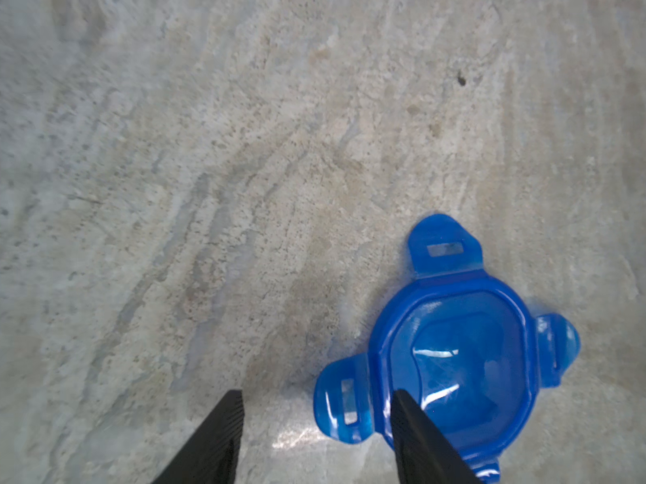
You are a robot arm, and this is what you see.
Q: What's the distance to the surface at column 31, row 372 from the camera position?
(a) 17 cm
(b) 10 cm
(c) 6 cm
A: b
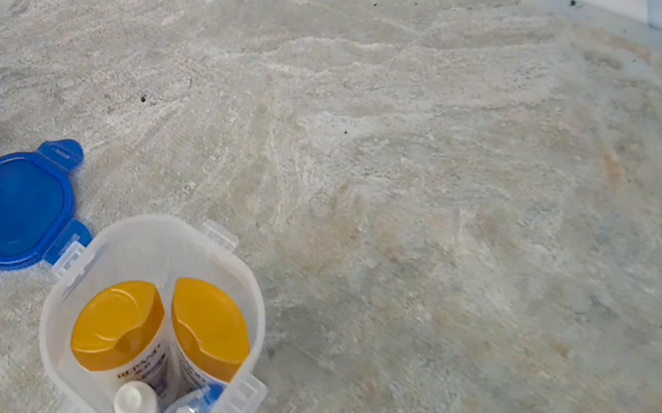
Q: What's the distance to the surface at column 89, row 55 from the camera position?
(a) 67 cm
(b) 43 cm
(c) 106 cm
A: b
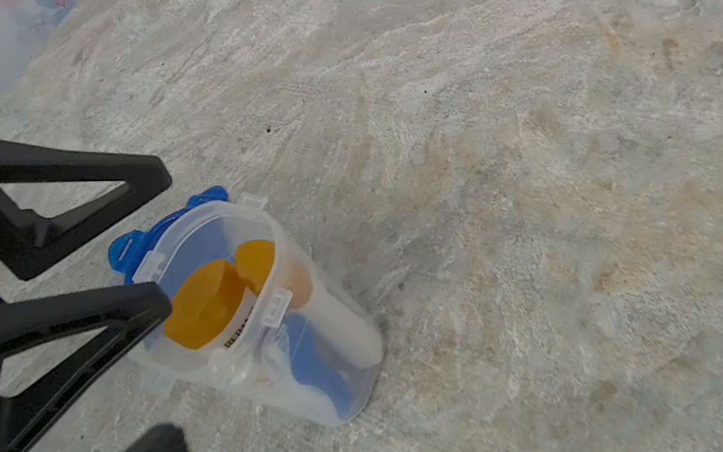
Q: What's the distance to the surface at column 322, row 148 from the camera position?
(a) 49 cm
(b) 101 cm
A: a
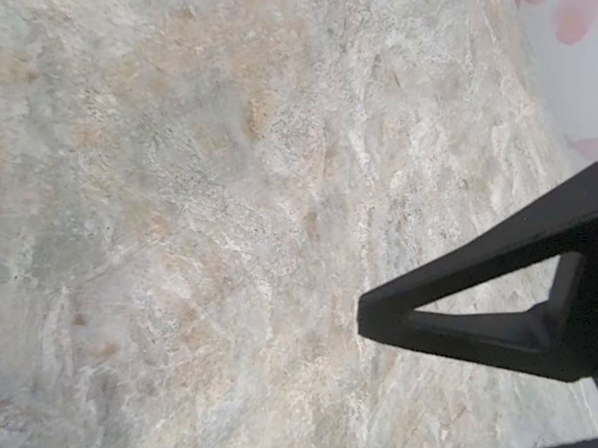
Q: What's the distance to the surface at column 24, row 417 from the camera position?
(a) 39 cm
(b) 19 cm
A: b
